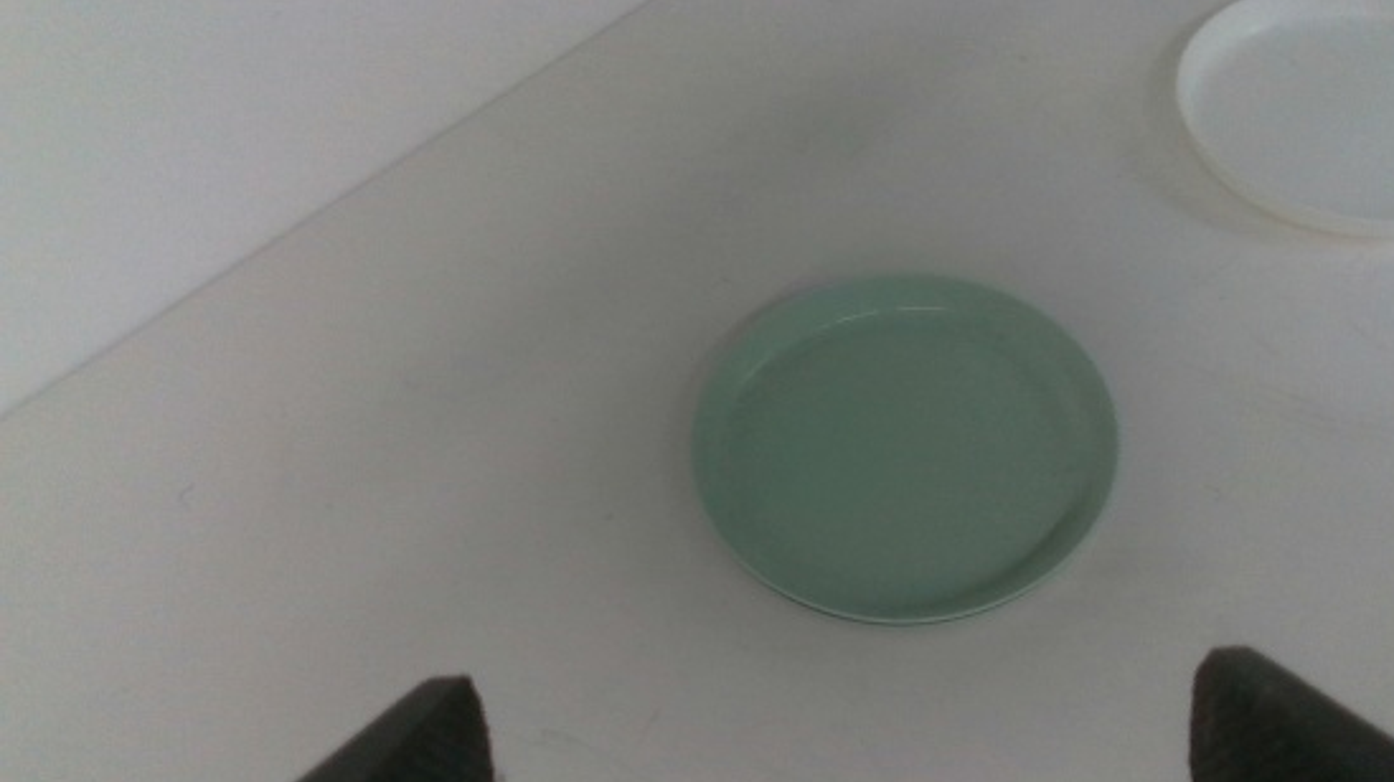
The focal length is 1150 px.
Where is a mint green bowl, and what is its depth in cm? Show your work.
Position in the image: (905, 425)
Edges: (694, 450), (1115, 450)
Size in the image = 1115 - 694 = 421 px
Real size ≈ 18.9 cm
Distance from the camera = focal length * real size / size in the image = 1150 * 18.9 / 421 = 51.6 cm
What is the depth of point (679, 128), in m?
0.695
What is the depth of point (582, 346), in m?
0.594
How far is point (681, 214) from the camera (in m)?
0.650
